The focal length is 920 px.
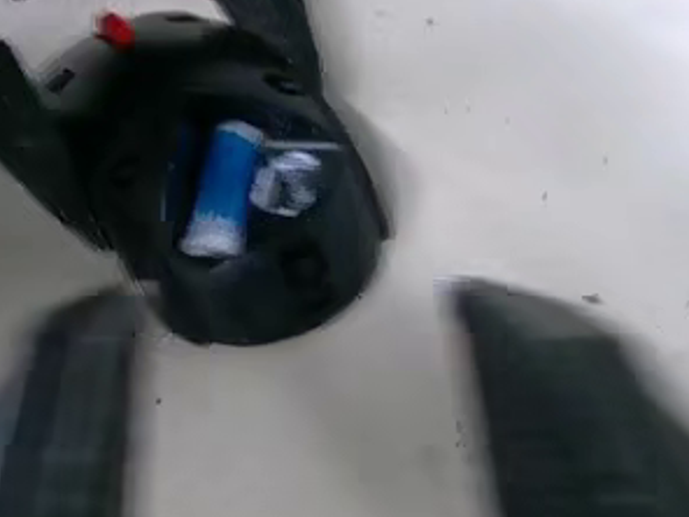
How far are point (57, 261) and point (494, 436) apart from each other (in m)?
0.146

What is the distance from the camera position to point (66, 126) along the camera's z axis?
207mm

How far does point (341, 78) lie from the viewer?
0.232 m

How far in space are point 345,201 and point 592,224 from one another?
5.2 centimetres

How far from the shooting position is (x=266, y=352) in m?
0.185

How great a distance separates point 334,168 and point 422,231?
2.6cm

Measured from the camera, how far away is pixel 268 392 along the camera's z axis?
0.585 ft

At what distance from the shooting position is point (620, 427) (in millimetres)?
75

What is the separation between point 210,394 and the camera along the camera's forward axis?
0.588 ft

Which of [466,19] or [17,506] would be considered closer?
[17,506]

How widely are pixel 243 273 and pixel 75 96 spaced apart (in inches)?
2.71

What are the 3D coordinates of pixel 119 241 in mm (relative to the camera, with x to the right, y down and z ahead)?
(-50, -4, 194)

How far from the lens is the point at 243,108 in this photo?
0.198 meters

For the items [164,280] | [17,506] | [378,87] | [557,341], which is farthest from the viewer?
[378,87]

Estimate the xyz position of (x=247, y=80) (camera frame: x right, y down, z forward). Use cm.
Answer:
(-2.2, -4.0, 20.3)

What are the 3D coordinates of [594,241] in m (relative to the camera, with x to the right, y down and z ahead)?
(0.051, -0.004, 0.195)

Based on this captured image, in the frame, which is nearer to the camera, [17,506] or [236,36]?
[17,506]

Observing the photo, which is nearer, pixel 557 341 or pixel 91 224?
pixel 557 341

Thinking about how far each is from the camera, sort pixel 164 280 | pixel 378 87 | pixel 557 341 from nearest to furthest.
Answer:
pixel 557 341 → pixel 164 280 → pixel 378 87

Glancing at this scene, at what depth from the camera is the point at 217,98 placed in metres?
0.199

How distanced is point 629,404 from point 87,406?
4.4 centimetres

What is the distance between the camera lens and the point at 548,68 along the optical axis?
0.750ft

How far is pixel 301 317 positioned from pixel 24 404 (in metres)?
0.116
